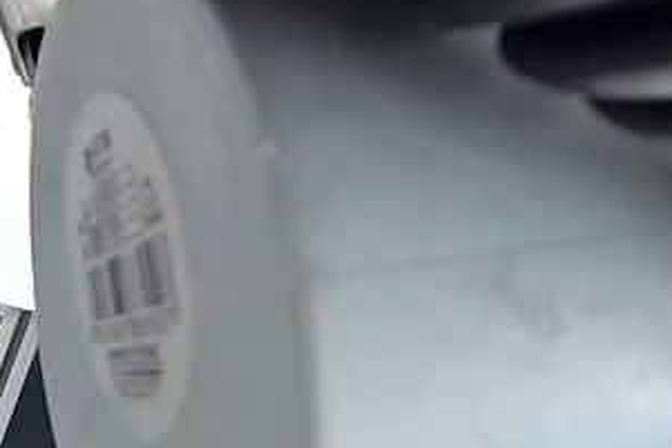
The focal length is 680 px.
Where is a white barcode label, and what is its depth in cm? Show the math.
Position in the image: (128, 237)
Endpoints: (109, 93), (149, 434)
Size in pixels = sqrt((149 - 109)^2 + (434 - 93)^2) = 343 px
Actual size ≈ 4.2 cm
Distance = focal length * actual size / size in pixels = 680 * 4.2 / 343 = 8.3 cm
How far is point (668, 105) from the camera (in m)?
0.07
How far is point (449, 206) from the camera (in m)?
0.07
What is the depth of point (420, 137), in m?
0.07
